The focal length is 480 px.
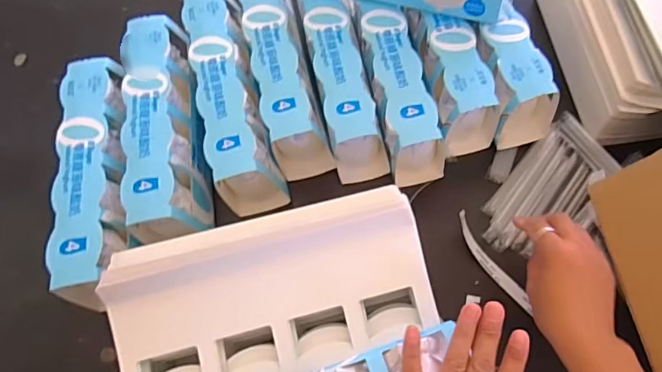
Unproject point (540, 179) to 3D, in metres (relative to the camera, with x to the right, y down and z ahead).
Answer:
(0.252, -0.007, 0.547)

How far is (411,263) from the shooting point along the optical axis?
0.431m

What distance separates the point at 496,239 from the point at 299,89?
0.282 meters

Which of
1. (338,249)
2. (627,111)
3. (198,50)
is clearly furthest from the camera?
(198,50)

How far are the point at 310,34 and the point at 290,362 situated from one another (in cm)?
37.1

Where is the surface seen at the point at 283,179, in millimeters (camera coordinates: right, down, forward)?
(-53, -7, 598)

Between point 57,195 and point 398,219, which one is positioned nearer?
point 398,219

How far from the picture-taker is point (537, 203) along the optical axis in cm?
53.5

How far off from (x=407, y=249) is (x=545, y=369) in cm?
19.6

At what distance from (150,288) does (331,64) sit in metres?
0.301

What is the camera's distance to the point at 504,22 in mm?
550

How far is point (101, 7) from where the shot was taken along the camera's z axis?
77.7cm

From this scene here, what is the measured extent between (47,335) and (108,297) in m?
0.201

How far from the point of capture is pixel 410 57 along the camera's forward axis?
546 millimetres

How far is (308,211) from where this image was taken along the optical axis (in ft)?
1.453

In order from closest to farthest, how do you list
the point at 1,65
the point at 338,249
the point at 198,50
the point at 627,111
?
the point at 338,249, the point at 627,111, the point at 198,50, the point at 1,65

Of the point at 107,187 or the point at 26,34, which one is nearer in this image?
the point at 107,187

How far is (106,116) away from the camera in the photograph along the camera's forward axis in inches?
22.40

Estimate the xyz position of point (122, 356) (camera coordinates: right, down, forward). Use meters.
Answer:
(-0.173, 0.146, 0.427)

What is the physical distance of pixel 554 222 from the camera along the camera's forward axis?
0.419 metres

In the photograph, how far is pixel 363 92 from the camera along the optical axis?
0.534 meters

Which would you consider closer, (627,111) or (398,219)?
(398,219)

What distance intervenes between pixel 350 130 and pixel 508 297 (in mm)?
254
